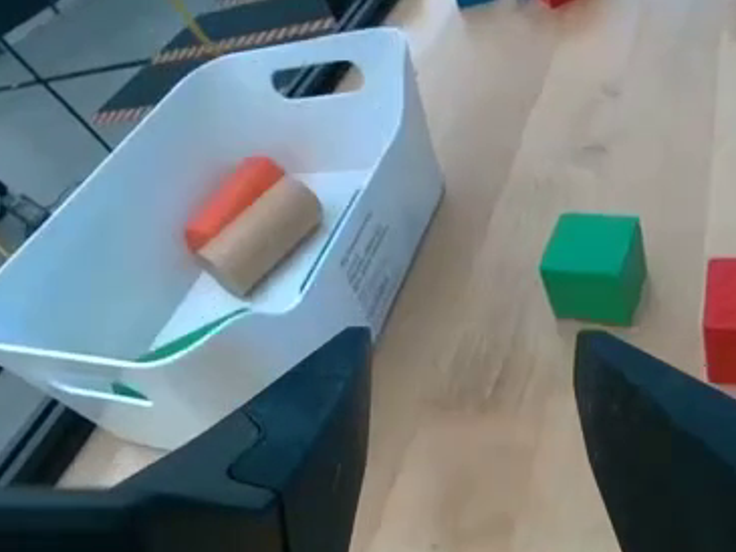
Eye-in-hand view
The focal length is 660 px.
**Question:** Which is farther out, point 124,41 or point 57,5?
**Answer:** point 57,5

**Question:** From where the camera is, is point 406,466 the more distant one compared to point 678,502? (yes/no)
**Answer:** yes

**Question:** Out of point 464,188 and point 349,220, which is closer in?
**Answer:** point 349,220

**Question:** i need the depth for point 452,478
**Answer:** 226 mm

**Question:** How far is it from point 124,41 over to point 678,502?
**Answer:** 4284 mm

